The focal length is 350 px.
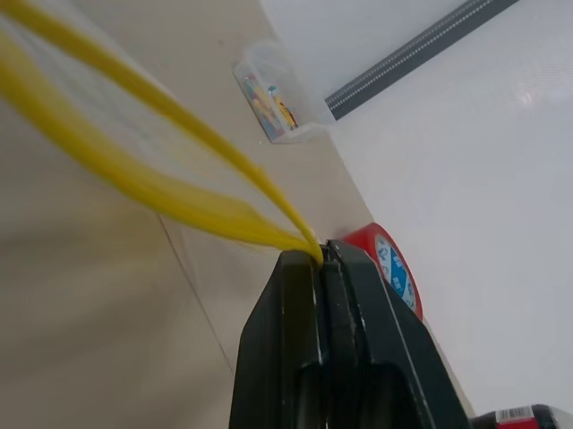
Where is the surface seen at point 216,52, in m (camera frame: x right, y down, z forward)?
(-0.066, -0.160, 0.347)

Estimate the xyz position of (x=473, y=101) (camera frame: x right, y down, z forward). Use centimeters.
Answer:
(32.8, -19.4, 60.2)

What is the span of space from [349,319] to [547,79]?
0.680 m

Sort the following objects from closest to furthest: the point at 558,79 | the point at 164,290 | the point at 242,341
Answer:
1. the point at 242,341
2. the point at 164,290
3. the point at 558,79

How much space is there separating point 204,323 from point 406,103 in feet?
1.971

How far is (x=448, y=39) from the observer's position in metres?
0.604

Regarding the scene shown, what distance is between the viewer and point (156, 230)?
7.19 inches

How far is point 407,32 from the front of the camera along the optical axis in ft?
2.068

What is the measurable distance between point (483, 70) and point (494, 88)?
1.46 inches

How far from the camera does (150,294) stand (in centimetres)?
16.3

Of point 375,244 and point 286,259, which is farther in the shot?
point 375,244

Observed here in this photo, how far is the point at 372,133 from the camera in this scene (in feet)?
2.223

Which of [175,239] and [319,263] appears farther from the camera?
[175,239]

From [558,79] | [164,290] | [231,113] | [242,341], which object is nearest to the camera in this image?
[242,341]

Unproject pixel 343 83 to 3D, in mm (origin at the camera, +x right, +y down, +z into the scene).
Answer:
(118, -254, 684)

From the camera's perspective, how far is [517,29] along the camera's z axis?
0.568 meters

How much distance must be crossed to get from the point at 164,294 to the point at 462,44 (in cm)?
66.2

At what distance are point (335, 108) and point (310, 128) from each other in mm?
366

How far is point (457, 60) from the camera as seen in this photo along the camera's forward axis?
61.0 cm

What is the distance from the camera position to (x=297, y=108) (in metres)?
0.418

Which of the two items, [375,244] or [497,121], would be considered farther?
[497,121]

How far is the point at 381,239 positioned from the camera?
36.7cm
